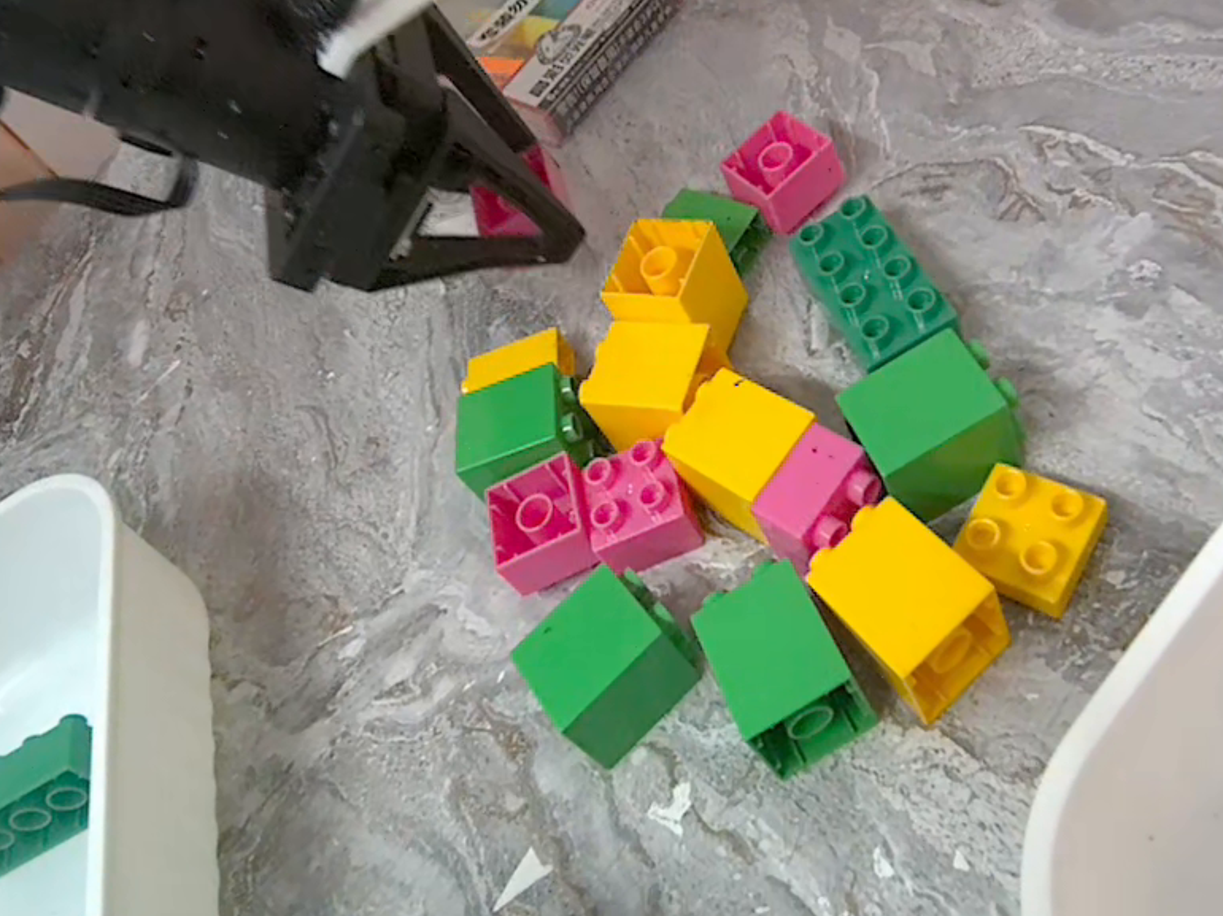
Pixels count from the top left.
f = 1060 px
Question: In standard image coordinates, is the x value of the bright green square brick located at (798, 708) less than half the image width?
Answer: no

Question: Tapping the bright green square brick located at (798, 708) on its right edge sends it which way, toward the centre or away from the centre of the image?
Answer: toward the centre

